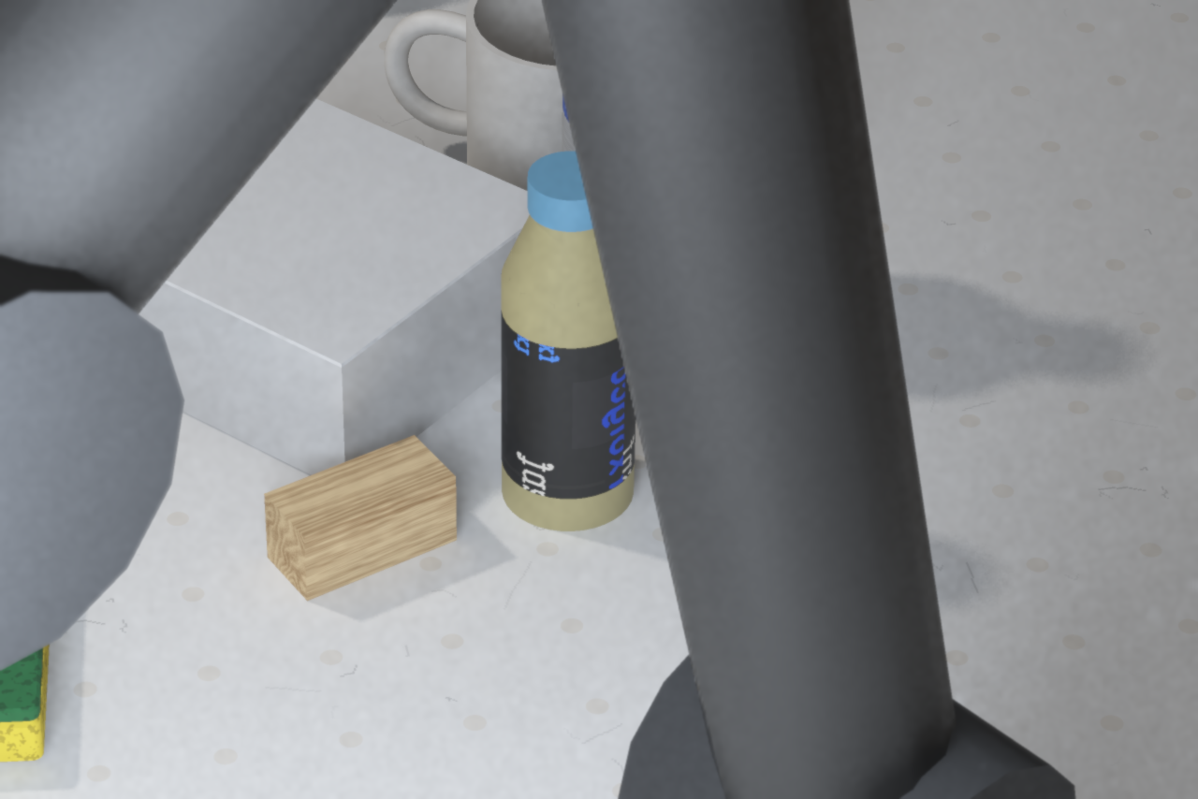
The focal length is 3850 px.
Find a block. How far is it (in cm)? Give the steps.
Position in the image: (360, 517)
Edges: (267, 554), (455, 479)
Size in the image = √((455 − 267)² + (554 − 479)²) = 202 px
Physical size ≈ 7.2 cm
Depth = focal length × physical size ÷ size in the image = 3850 × 7.2 ÷ 202 = 137.2 cm
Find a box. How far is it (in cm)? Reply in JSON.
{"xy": [342, 294], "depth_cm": 139.5}
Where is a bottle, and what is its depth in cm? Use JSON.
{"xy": [562, 366], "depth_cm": 133.6}
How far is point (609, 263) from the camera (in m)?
0.85
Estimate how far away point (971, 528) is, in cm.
138.6
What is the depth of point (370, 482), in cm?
135.6
